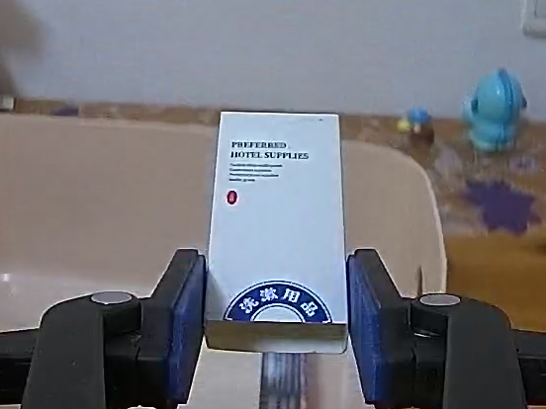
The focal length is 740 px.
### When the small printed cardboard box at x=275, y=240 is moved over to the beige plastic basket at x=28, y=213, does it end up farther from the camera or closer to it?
Farther.

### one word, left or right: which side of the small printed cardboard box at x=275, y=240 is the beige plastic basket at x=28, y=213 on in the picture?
Left.

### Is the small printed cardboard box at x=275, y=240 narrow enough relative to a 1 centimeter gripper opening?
No.

